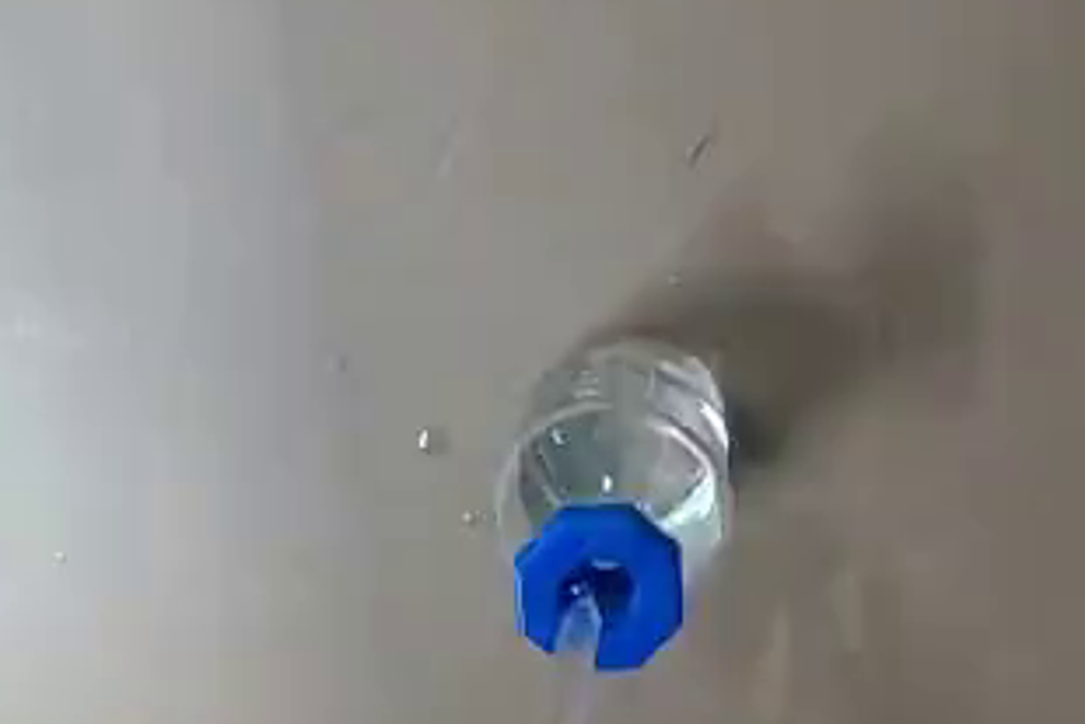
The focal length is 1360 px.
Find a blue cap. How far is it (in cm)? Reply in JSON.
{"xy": [610, 554], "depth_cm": 27.5}
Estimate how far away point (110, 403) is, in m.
0.385
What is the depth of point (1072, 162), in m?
0.350
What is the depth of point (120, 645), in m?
0.409
